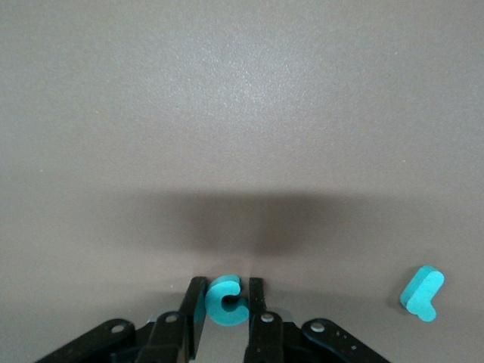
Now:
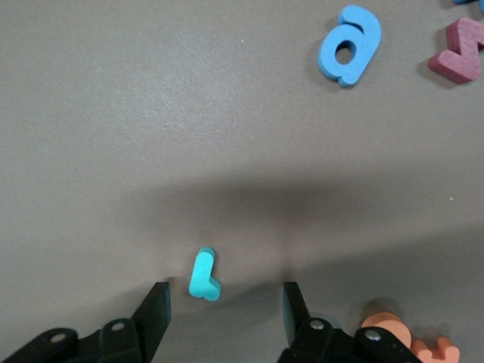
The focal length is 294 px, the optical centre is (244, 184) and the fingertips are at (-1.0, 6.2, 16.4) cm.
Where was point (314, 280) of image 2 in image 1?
out of view
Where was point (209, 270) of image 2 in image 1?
[435, 290]
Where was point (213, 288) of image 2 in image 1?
[432, 308]
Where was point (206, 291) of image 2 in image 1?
[423, 310]
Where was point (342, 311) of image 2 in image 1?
out of view
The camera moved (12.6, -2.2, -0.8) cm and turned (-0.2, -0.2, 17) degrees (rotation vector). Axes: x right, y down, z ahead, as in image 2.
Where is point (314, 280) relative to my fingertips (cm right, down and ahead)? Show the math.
In image 1: out of view, so can't triangulate
Depth by eye ≈ 16.2 cm
Right of the camera = (x - centre x) × depth / focal length = (314 - 244) × 16.2 / 294 = 3.9 cm
Down from the camera = (y - centre y) × depth / focal length = (280 - 184) × 16.2 / 294 = 5.3 cm
From the fingertips = (right, down, depth) - fingertips = (3.9, 5.3, 16.2) - (-1.0, 6.2, 16.4) = (4.9, -0.9, -0.2) cm
Between the fingers? maybe
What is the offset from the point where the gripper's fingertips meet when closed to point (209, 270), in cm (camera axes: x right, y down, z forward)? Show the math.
In image 1: (435, 290)
Lens distortion: small
Without the rotation = (435, 290) rotated by (0.2, 0.2, -17) degrees = (459, 228)
Parallax in x = 459 - 209 = 250 px
Pixels from centre = 459 - 244 = 215 px
Depth = (focal length × move right - pixels from centre × move ahead) / parallax = (294 × 12.6 - 215 × (-0.8)) / 250 = (3704.4 - (-172)) / 250 = 3876.4 / 250 = 15.5 cm
Right of the camera = (x - centre x) × depth / focal length = (209 - 244) × 15.5 / 294 = -1.8 cm
Down from the camera = (y - centre y) × depth / focal length = (270 - 184) × 15.5 / 294 = 4.5 cm
From the fingertips = (right, down, depth) - fingertips = (-1.8, 4.5, 15.5) - (-1.0, 6.2, 16.4) = (-0.8, -1.7, -0.9) cm
Between the fingers? maybe
